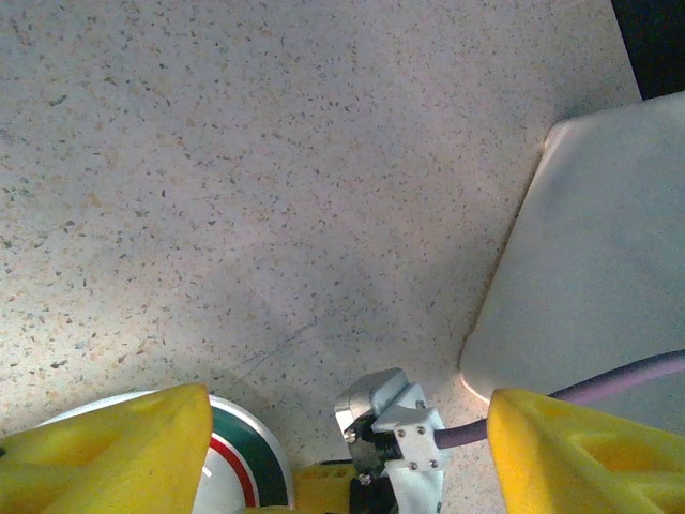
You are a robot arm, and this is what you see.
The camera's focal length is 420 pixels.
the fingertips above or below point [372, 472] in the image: Above
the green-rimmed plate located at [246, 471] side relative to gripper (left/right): Left
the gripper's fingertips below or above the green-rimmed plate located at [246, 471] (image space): Above
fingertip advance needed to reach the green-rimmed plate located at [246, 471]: 0.090 meters
